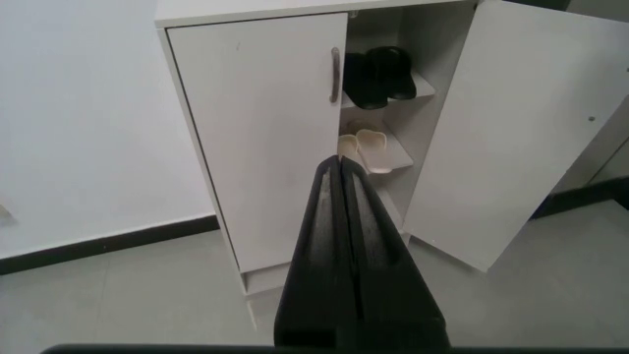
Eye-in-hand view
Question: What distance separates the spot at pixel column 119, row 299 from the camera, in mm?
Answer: 874 millimetres

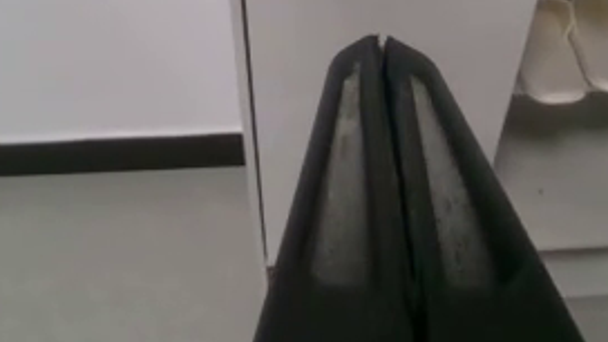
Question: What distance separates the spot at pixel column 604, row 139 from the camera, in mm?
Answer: 947 millimetres

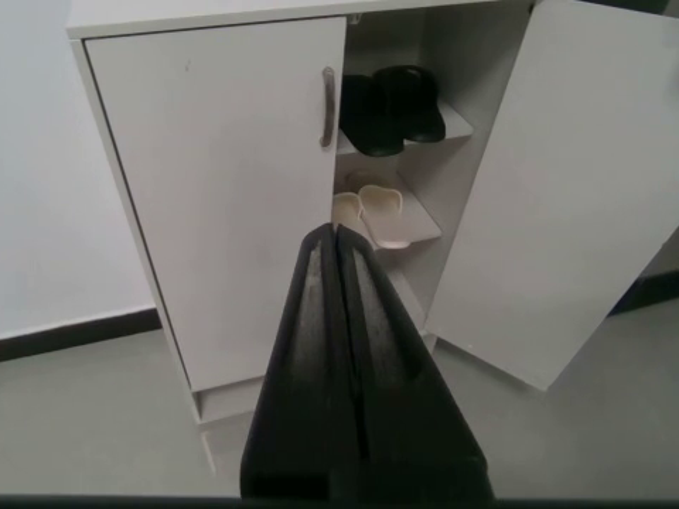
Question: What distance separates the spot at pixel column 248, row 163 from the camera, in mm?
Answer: 482 millimetres

